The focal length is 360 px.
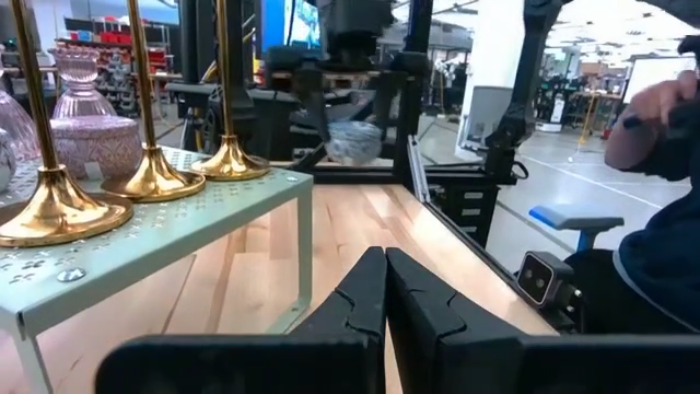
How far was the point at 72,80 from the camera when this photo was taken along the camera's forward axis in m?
0.336

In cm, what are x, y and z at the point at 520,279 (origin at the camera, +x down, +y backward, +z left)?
(8.8, -39.1, -18.5)

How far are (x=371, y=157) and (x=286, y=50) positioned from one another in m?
0.148

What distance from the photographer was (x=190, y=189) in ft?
0.804

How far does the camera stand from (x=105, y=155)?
0.848 feet

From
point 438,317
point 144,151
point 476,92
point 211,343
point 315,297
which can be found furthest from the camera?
point 476,92

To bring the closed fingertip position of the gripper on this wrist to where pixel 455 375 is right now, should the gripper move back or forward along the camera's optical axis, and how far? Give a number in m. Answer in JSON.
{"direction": "back", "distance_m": 0.057}

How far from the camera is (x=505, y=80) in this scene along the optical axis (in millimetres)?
3570

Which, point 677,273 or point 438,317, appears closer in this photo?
point 438,317

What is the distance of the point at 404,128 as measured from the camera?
722 millimetres

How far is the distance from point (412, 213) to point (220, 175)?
15.84 inches

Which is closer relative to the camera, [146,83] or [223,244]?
[146,83]

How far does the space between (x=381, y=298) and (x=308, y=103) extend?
1.135 feet

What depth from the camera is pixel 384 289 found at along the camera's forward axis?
0.077 metres

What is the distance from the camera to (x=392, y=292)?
0.288 ft

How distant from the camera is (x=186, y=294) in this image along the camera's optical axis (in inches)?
15.06

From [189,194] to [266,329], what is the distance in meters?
0.159

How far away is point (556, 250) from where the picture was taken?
2286 millimetres

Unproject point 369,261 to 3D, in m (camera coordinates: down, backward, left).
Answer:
(0.016, -0.094, -0.004)

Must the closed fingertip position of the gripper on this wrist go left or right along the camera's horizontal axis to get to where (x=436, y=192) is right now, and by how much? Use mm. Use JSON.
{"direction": "right", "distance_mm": 175}

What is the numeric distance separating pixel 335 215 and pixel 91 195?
1.298 ft

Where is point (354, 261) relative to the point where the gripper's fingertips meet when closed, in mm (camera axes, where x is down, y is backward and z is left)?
(60, -350, 8)

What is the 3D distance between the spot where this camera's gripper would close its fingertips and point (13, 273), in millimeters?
158

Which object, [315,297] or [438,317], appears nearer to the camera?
[438,317]

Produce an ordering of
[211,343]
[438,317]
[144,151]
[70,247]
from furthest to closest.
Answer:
[144,151] > [70,247] > [438,317] > [211,343]

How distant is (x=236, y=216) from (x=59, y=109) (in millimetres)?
245

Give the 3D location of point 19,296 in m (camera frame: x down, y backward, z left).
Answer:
(0.037, -0.134, 0.128)
